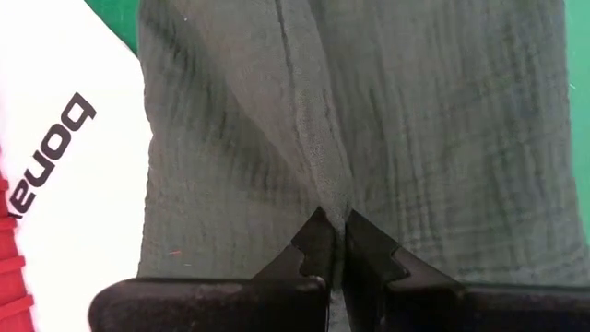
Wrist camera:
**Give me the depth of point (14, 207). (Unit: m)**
0.243

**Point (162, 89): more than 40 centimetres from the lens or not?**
no

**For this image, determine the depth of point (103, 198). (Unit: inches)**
8.7

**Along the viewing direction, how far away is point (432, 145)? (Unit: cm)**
14.1

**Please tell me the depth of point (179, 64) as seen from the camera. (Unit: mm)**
161

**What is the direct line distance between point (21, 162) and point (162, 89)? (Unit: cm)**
17.9

